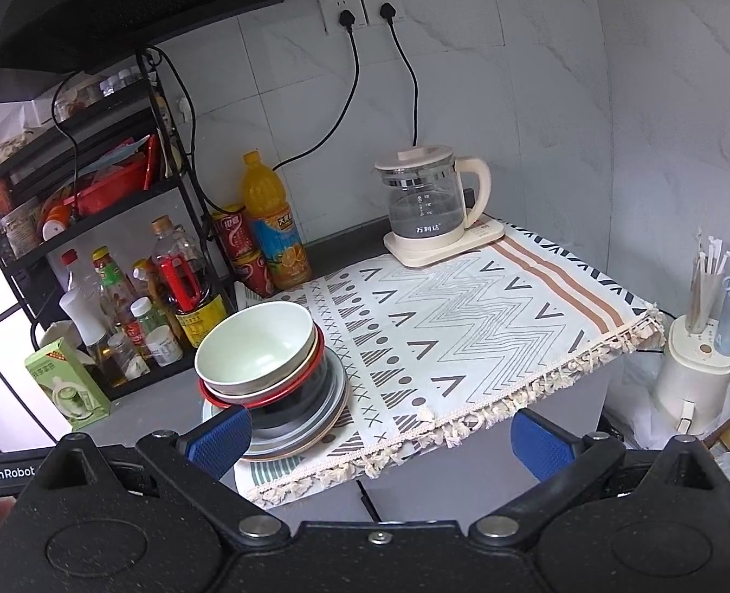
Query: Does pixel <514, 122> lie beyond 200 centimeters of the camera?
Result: no
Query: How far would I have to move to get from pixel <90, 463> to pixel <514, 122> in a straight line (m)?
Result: Straight line: 1.06 meters.
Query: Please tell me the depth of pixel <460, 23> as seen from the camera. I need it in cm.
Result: That's 74 centimeters.
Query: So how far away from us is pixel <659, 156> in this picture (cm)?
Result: The depth is 87 centimeters.
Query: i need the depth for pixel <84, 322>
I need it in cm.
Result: Close to 60 centimeters.
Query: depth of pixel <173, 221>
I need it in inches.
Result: 29 inches from the camera.
